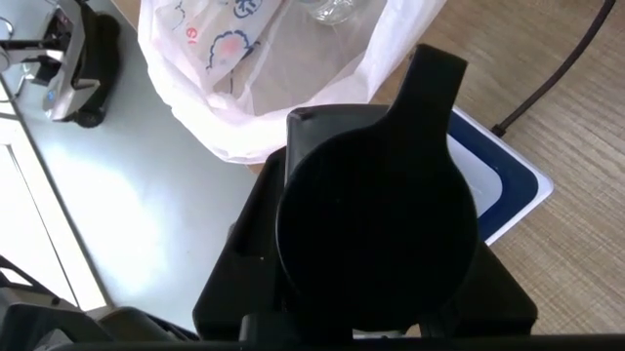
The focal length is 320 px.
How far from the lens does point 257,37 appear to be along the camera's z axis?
358 mm

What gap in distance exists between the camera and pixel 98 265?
1.90 meters

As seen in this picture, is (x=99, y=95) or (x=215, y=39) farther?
(x=99, y=95)

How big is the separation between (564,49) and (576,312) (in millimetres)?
168

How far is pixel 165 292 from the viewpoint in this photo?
1.57 metres

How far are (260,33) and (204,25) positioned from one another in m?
0.06

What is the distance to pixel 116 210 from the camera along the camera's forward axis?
70.60 inches

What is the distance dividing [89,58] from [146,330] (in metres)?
1.65

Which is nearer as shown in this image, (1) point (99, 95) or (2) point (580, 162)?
(2) point (580, 162)

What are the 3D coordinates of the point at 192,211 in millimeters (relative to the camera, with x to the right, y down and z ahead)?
(-548, 167, 1463)

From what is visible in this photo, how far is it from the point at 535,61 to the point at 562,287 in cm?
14.9

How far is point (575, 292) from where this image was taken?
0.650ft

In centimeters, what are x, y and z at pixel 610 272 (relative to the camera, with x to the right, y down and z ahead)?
(17.8, 5.9, 19.0)

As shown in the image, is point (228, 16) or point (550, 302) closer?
point (550, 302)

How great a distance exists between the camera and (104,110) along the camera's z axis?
1.88 m

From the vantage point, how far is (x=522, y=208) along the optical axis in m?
0.17

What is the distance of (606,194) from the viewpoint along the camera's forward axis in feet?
0.63
